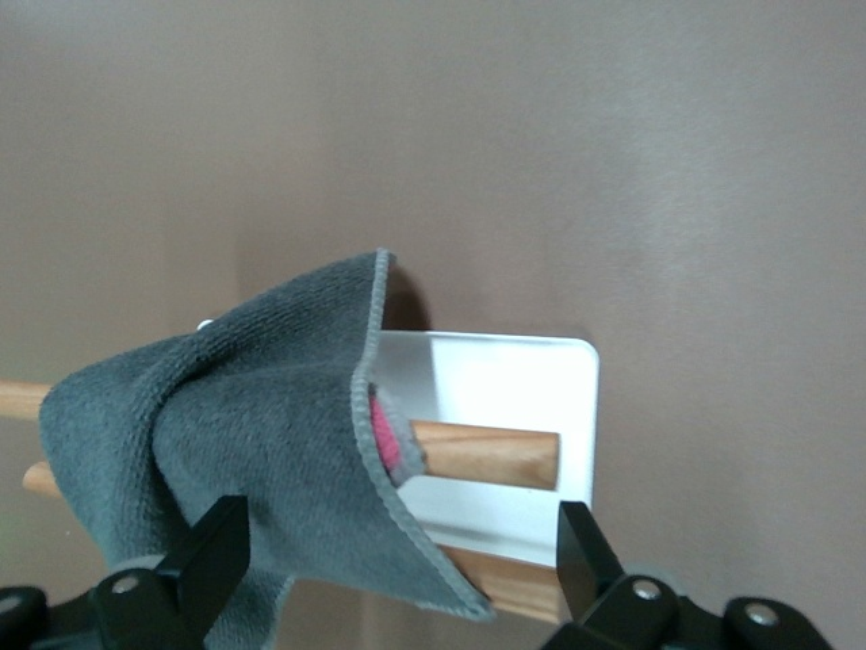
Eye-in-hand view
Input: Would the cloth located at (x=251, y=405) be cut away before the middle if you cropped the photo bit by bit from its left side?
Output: yes
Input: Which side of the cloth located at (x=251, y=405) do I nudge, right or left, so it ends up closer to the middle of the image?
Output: left
